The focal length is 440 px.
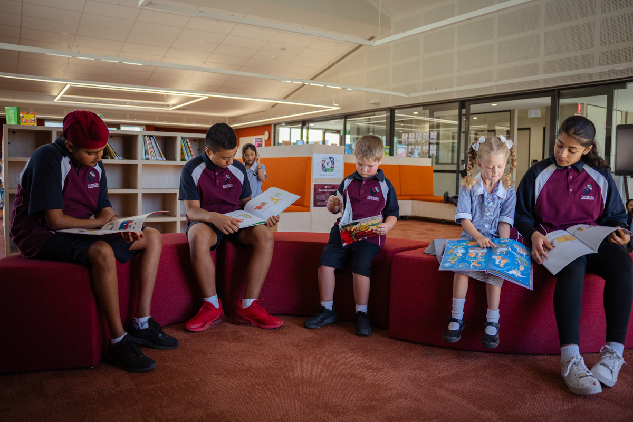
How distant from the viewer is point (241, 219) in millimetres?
2186

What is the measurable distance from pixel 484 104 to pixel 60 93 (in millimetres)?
11823

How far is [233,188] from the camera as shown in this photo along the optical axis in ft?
7.88

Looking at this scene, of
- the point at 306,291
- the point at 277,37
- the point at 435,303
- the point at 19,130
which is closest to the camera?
the point at 435,303

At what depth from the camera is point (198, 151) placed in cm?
448

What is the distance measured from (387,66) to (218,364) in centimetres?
969

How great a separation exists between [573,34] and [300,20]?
502 cm

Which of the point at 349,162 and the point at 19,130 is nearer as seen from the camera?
the point at 19,130

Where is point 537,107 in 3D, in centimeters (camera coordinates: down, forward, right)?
(-205, 874, 436)

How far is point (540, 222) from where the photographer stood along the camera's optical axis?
204 centimetres

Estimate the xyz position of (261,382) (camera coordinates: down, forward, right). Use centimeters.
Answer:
(62, 161, -20)

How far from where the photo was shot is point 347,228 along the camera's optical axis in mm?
2105

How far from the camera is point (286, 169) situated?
520 cm

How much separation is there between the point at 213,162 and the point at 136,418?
1327 millimetres

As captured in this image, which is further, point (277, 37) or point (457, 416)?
point (277, 37)

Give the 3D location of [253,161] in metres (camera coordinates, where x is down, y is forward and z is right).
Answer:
(-0.50, 4.48, -0.63)

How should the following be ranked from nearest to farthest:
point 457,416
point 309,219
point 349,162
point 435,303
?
1. point 457,416
2. point 435,303
3. point 309,219
4. point 349,162

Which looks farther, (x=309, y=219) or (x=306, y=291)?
(x=309, y=219)

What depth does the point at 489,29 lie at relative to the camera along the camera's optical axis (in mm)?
8148

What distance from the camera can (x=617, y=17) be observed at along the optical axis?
639 cm

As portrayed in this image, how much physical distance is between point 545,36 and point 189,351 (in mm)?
7733

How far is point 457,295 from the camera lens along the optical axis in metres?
1.90

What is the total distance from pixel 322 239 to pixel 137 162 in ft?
7.61
